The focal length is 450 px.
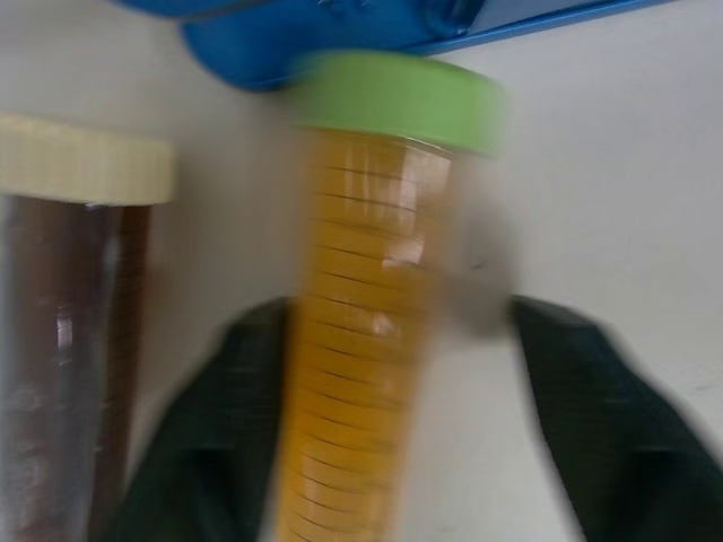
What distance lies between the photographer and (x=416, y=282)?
8.4 centimetres

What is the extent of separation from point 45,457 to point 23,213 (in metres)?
0.049

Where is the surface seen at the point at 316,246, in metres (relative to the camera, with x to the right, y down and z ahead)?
(-0.008, -0.005, 0.085)

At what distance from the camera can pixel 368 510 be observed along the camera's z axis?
96 millimetres

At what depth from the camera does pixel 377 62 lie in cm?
7.2

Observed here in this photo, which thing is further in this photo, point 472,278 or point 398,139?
point 472,278

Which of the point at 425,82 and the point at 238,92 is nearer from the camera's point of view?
the point at 425,82

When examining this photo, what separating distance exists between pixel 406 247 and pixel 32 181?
0.219 ft

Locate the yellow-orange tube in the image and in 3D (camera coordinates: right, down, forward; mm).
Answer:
[363,339], at (0, 12, 84)

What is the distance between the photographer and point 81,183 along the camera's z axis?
7.8cm

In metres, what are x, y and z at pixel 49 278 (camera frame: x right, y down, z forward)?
(-0.060, 0.001, 0.085)

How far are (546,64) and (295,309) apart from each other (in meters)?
0.074

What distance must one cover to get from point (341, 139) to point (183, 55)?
4.9cm

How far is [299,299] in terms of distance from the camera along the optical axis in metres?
0.090

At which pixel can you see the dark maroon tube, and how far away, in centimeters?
(62, 363), 8.9 centimeters

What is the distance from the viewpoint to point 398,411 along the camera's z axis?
9.1 centimetres

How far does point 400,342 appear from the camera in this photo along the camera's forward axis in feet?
0.283

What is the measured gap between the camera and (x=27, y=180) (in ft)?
0.254
